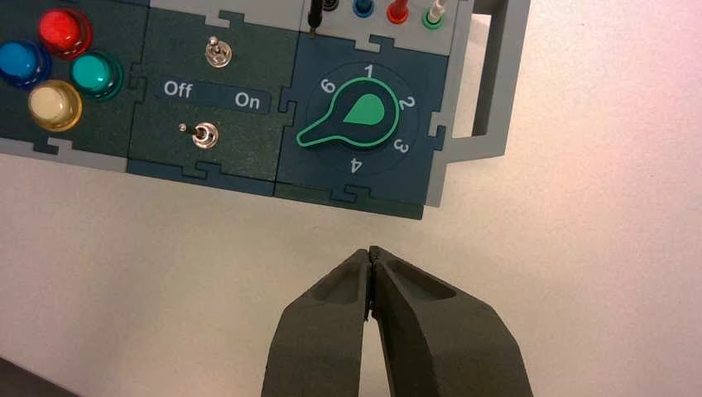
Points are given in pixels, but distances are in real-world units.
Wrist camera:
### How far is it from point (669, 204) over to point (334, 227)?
30.7cm.

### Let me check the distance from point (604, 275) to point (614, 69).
18.8cm.

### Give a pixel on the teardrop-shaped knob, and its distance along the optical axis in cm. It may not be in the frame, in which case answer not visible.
(351, 117), 21.0cm

